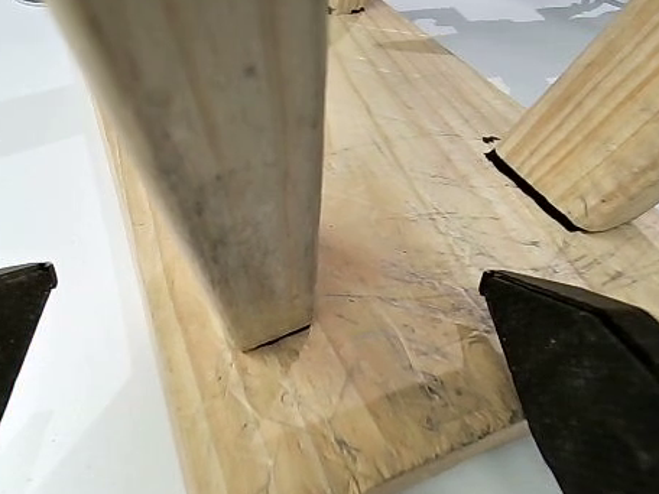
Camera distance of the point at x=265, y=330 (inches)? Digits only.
3.6

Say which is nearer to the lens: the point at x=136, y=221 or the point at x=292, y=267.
point at x=292, y=267

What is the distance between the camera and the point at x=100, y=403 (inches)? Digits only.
4.3

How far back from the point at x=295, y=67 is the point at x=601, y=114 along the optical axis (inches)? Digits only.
3.4

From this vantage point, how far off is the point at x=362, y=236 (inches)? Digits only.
4.7

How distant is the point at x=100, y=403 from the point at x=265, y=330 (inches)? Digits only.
2.2

